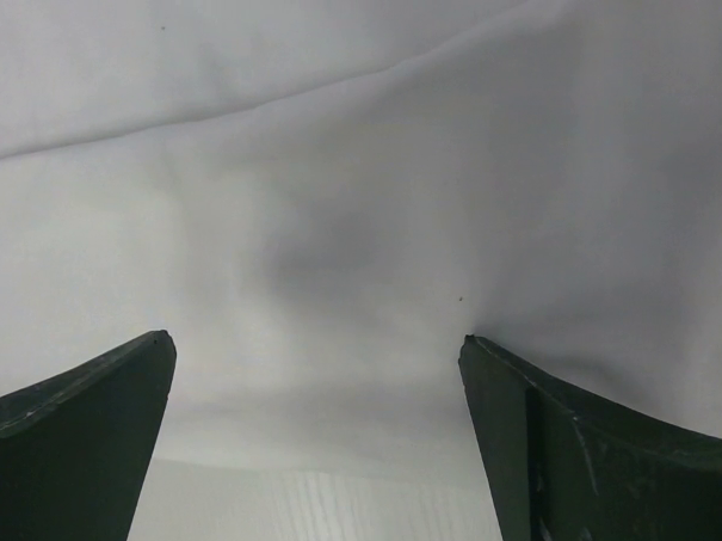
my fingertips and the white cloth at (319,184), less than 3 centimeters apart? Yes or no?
no
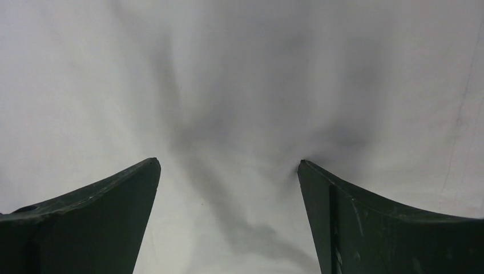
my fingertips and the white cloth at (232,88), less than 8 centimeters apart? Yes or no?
yes
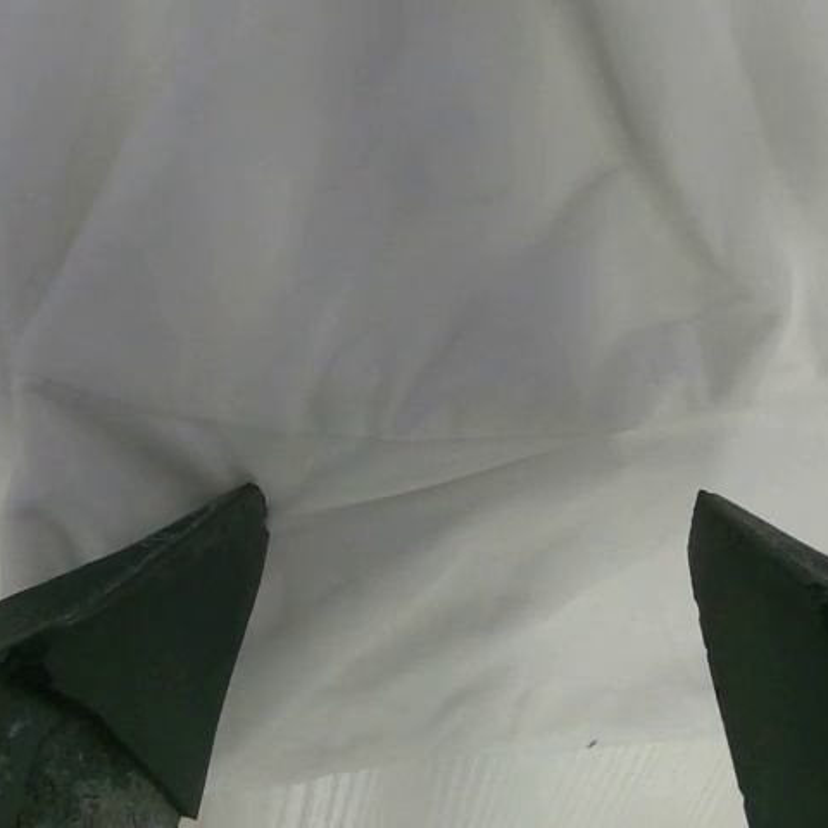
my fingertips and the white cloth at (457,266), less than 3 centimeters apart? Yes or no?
no
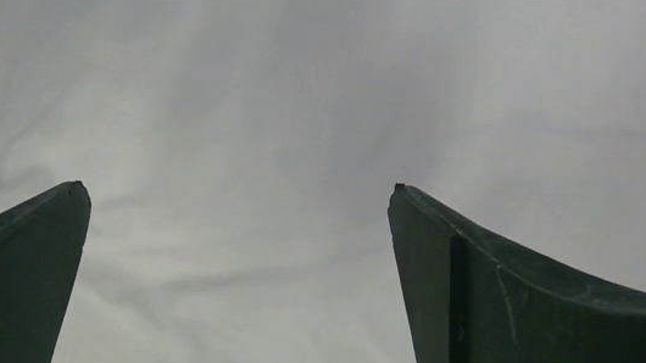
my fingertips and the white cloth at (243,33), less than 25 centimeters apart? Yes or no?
yes
